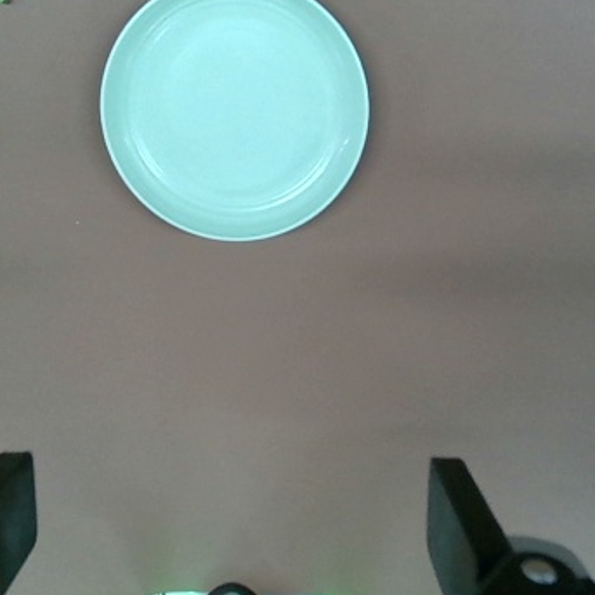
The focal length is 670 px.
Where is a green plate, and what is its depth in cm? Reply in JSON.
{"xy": [236, 103], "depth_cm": 51.5}
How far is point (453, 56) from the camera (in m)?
0.509
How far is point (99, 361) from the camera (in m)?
0.593
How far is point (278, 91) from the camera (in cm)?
51.2
